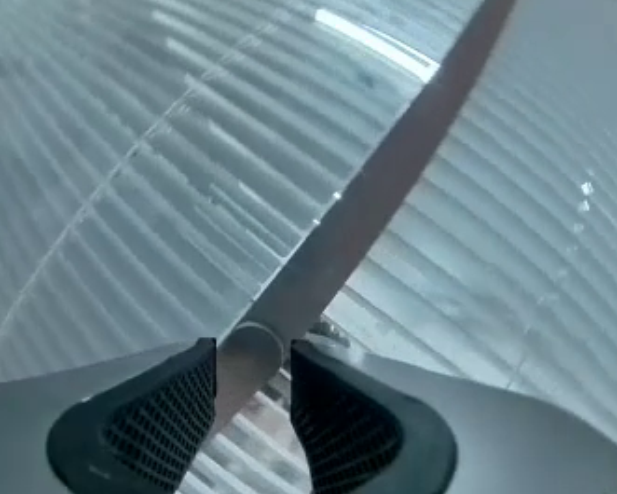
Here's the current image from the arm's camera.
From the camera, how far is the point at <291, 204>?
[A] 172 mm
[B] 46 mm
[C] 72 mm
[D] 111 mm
[A] 172 mm
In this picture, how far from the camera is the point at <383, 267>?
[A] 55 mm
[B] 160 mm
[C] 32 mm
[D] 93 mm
[B] 160 mm
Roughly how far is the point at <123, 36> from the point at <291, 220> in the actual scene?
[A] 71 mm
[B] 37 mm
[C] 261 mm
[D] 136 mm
[C] 261 mm
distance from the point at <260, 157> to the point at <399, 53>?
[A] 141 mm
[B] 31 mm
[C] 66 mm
[A] 141 mm
